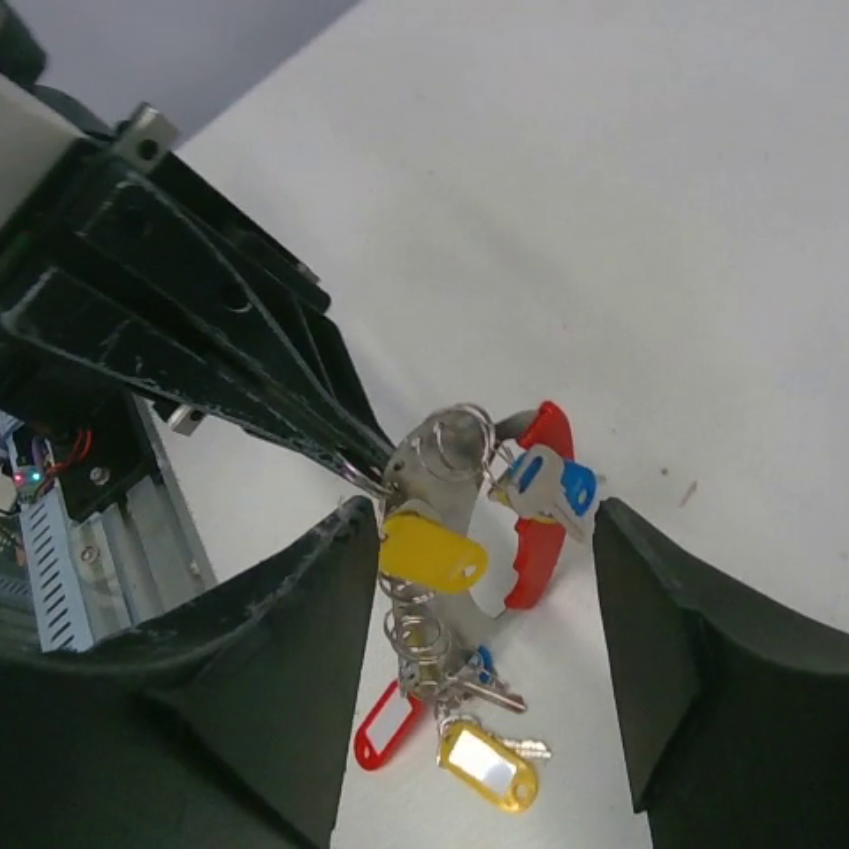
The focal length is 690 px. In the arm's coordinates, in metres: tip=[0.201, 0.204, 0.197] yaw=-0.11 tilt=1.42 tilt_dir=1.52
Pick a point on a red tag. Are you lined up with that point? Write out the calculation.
Red tag: pixel (397, 711)
Where the gripper would land if lowered vertically: (643, 669)
Gap right in the picture ≈ -0.117 m
Gap up in the picture ≈ -0.012 m
Picture right, in the arm's axes = (cos(yaw), sin(yaw)) = (cos(-0.11), sin(-0.11)) = (0.994, -0.110)
Picture up, in the arm's axes = (-sin(yaw), cos(yaw)) = (0.110, 0.994)
Move = gap right × picture right + gap up × picture up = -0.117 × (0.994, -0.110) + (-0.012) × (0.110, 0.994) = (-0.118, 0.001) m
New position = tip + move = (0.201, 0.204) + (-0.118, 0.001) = (0.083, 0.205) m
Length of the move = √((-0.118)² + 0.001²) = 0.118 m
Lined up (within 0.02 m)? 0.118 ≥ 0.02, so no
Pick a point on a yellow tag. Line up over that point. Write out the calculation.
Yellow tag: pixel (425, 552)
Where the gripper would land if lowered vertically: (643, 669)
Gap right in the picture ≈ -0.046 m
Gap up in the picture ≈ 0.018 m
Picture right, in the arm's axes = (cos(yaw), sin(yaw)) = (cos(-0.11), sin(-0.11)) = (0.994, -0.110)
Picture up, in the arm's axes = (-sin(yaw), cos(yaw)) = (0.110, 0.994)
Move = gap right × picture right + gap up × picture up = -0.046 × (0.994, -0.110) + 0.018 × (0.110, 0.994) = (-0.044, 0.023) m
New position = tip + move = (0.201, 0.204) + (-0.044, 0.023) = (0.157, 0.227) m
Length of the move = √((-0.044)² + 0.023²) = 0.050 m
Lined up already (within 0.02 m)? 0.050 ≥ 0.02, so no
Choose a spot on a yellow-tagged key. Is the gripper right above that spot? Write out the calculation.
Yellow-tagged key: pixel (473, 752)
Where the gripper would land if lowered vertically: (643, 669)
Gap right in the picture ≈ -0.078 m
Gap up in the picture ≈ -0.031 m
Picture right, in the arm's axes = (cos(yaw), sin(yaw)) = (cos(-0.11), sin(-0.11)) = (0.994, -0.110)
Picture up, in the arm's axes = (-sin(yaw), cos(yaw)) = (0.110, 0.994)
Move = gap right × picture right + gap up × picture up = -0.078 × (0.994, -0.110) + (-0.031) × (0.110, 0.994) = (-0.081, -0.022) m
New position = tip + move = (0.201, 0.204) + (-0.081, -0.022) = (0.120, 0.182) m
Length of the move = √((-0.081)² + (-0.022)²) = 0.084 m
Lined up (within 0.02 m)? 0.084 ≥ 0.02, so no
